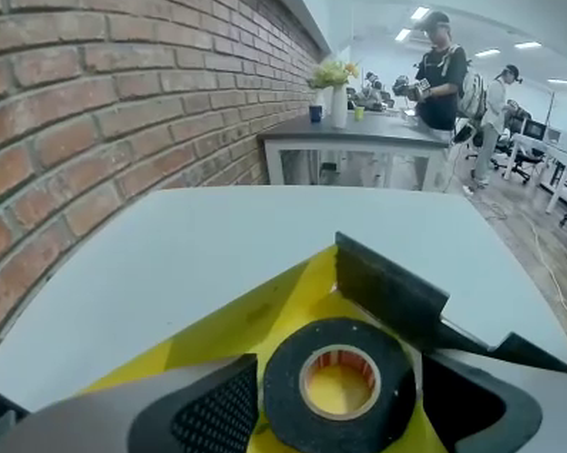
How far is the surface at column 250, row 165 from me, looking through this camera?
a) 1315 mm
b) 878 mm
b)

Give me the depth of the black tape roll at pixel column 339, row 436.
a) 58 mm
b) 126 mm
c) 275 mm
a)

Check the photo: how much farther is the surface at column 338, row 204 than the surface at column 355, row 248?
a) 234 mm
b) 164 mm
b)

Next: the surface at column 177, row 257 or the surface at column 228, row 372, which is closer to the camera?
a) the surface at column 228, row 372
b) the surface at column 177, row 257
a)

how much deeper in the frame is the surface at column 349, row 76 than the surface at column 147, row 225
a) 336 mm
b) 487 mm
b)

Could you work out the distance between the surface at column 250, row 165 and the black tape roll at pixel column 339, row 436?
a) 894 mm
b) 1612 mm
a)

